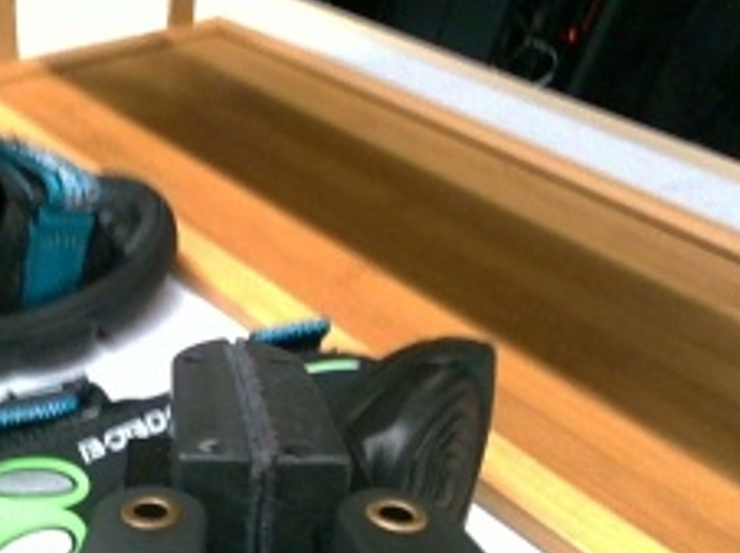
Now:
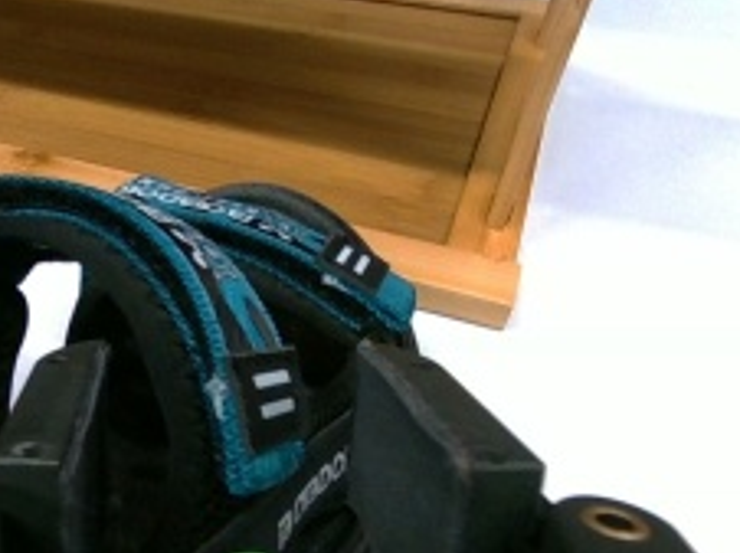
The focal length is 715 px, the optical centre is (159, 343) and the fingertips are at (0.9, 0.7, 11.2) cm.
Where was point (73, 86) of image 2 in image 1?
[432, 288]
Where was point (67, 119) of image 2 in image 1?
[422, 327]
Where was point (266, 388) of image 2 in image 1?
out of view
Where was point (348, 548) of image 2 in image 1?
out of view
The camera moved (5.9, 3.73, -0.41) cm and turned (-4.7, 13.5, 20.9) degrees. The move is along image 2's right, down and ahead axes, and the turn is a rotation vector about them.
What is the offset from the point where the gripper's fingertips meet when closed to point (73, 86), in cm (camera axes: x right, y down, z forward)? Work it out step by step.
Same point in image 1: (432, 288)
Lens distortion: small
With the camera's turn undone = (432, 288) rotated by (4.7, -13.5, -20.9) degrees = (212, 173)
Parallax in x = 212 − 73 = 139 px
Pixels from centre = 212 − 159 = 53 px
Depth = (focal length × move right − pixels from centre × move ahead) / parallax = (715 × 5.9 − 53 × (-0.41)) / 139 = (4218.5 − (-21.73)) / 139 = 4240.23 / 139 = 30.5 cm
Right of the camera = (x − centre x) × depth / focal length = (73 − 159) × 30.5 / 715 = -3.7 cm
Down from the camera = (y − centre y) × depth / focal length = (86 − 343) × 30.5 / 715 = -11.0 cm
From the fingertips = (right, down, depth) − fingertips = (-3.7, -11.0, 30.5) − (0.9, 0.7, 11.2) = (-4.6, -11.7, 19.3) cm
Would the fingertips close on that exact spot? no
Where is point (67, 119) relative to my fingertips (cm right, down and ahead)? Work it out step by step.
Same point in image 1: (422, 327)
Lens distortion: small
With the camera's turn undone = (422, 327) rotated by (4.7, -13.5, -20.9) degrees = (216, 212)
Parallax in x = 216 − 67 = 149 px
Pixels from centre = 216 − 159 = 57 px
Depth = (focal length × move right − pixels from centre × move ahead) / parallax = (715 × 5.9 − 57 × (-0.41)) / 149 = (4218.5 − (-23.37)) / 149 = 4241.87 / 149 = 28.5 cm
Right of the camera = (x − centre x) × depth / focal length = (67 − 159) × 28.5 / 715 = -3.7 cm
Down from the camera = (y − centre y) × depth / focal length = (119 − 343) × 28.5 / 715 = -8.9 cm
From the fingertips = (right, down, depth) − fingertips = (-3.7, -8.9, 28.5) − (0.9, 0.7, 11.2) = (-4.6, -9.6, 17.3) cm
Would the fingertips close on that exact spot? no
